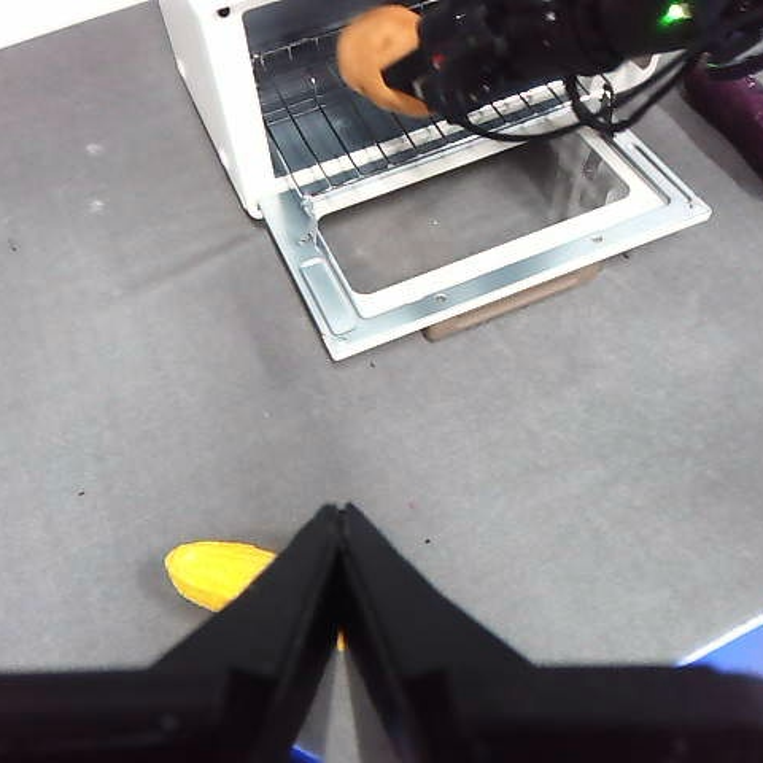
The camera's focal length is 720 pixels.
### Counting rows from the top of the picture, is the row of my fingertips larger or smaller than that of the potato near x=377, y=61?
Larger

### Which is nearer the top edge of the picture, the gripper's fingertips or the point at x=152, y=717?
The gripper's fingertips

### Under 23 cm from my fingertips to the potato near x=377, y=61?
No

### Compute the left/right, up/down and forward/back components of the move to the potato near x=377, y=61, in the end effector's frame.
Right: 2.6 cm, then up: 10.3 cm, then forward: 42.6 cm

